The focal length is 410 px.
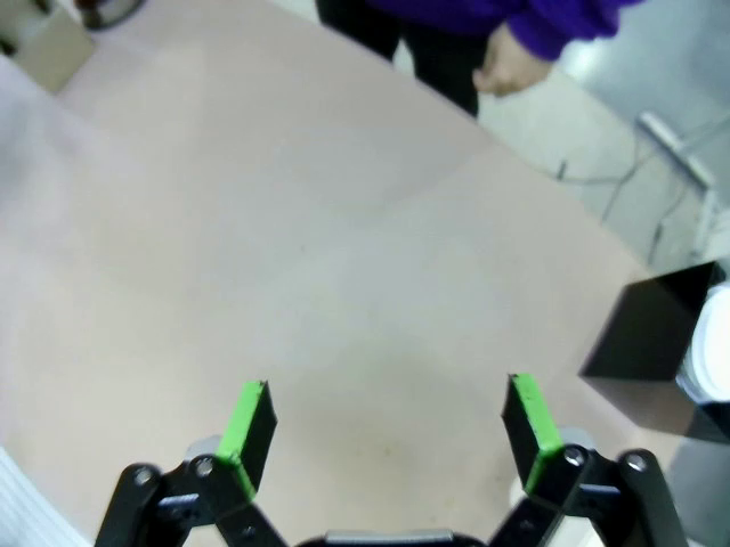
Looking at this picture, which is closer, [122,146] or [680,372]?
[680,372]

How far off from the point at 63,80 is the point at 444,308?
1.670 feet

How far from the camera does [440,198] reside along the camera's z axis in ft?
1.239

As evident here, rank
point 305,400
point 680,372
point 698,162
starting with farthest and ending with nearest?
point 698,162
point 305,400
point 680,372

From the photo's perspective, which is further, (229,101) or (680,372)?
(229,101)

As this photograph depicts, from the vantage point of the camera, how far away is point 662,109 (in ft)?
4.497

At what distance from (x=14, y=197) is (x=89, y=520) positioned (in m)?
0.370

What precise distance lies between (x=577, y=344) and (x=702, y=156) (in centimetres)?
174.6

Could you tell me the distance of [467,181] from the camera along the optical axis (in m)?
0.382

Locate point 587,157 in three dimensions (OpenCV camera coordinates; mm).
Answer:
(828, -472, 1349)

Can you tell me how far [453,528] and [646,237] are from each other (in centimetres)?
143.9

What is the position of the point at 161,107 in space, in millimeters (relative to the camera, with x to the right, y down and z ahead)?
(-212, -185, 372)

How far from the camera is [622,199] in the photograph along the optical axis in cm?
133.2

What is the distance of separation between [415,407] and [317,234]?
17.6cm

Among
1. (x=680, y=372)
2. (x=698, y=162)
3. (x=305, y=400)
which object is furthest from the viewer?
(x=698, y=162)

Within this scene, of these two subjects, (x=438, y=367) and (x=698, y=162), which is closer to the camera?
(x=438, y=367)

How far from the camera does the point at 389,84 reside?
15.30 inches

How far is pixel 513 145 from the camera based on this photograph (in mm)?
1335

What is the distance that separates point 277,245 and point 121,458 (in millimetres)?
260

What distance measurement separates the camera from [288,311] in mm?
358

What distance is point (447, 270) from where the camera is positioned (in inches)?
14.59

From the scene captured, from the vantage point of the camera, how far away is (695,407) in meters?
0.229

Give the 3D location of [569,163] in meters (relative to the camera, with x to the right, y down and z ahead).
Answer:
(0.739, -0.438, 1.340)
